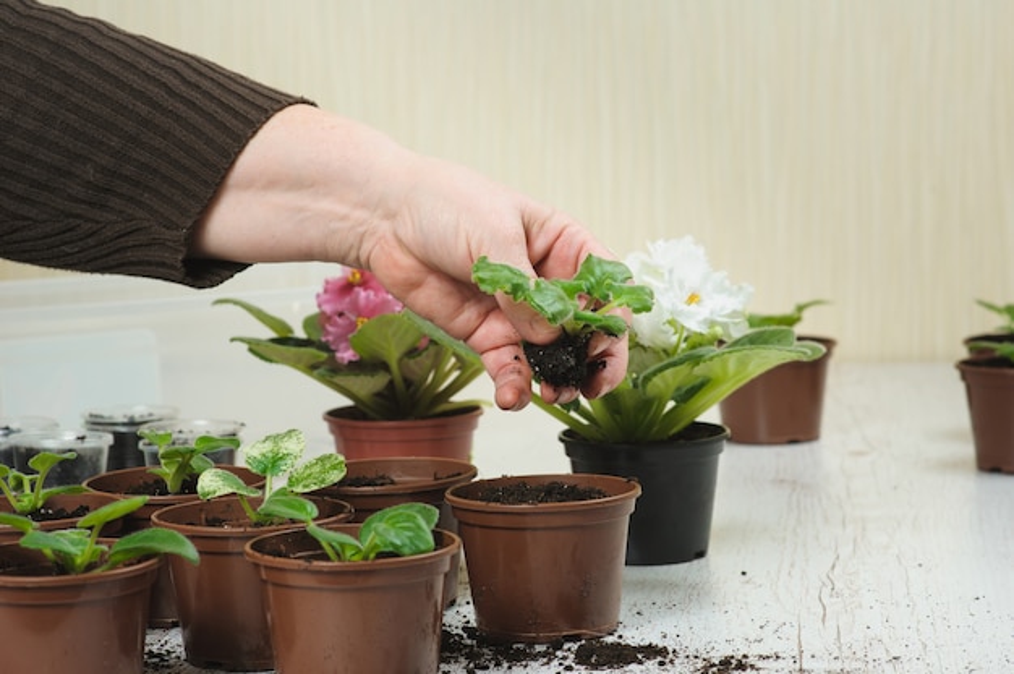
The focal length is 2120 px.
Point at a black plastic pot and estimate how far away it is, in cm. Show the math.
Position in the image: (661, 488)
Edge pixels: (570, 431), (708, 543)
Span in pixels = √((708 - 570)² + (543 - 431)²) = 178 px
Physical span ≈ 9.2 cm
Distance = focal length · physical span / span in pixels = 2120 · 9.2 / 178 = 109.6 cm
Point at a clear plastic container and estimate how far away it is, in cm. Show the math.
Position in the image: (191, 435)
Edge pixels: (140, 443), (238, 435)
Span in pixels = √((238 - 140)² + (443 - 435)²) = 98 px
Physical span ≈ 5.7 cm
Distance = focal length · physical span / span in pixels = 2120 · 5.7 / 98 = 123.3 cm
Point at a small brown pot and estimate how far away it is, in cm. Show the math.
Position in the image: (546, 559)
Edge pixels: (468, 574), (626, 543)
Span in pixels = √((626 - 468)² + (574 - 543)²) = 161 px
Physical span ≈ 7.2 cm
Distance = focal length · physical span / span in pixels = 2120 · 7.2 / 161 = 94.8 cm
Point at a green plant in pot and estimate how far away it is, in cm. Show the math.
Position in the image: (673, 396)
Edge pixels: (634, 561), (702, 247)
Span in pixels = √((702 - 634)² + (561 - 247)²) = 321 px
Physical span ≈ 16.8 cm
Distance = focal length · physical span / span in pixels = 2120 · 16.8 / 321 = 111.0 cm
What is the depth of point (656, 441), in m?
1.110
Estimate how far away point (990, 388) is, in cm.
131.3
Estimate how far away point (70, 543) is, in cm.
85.9
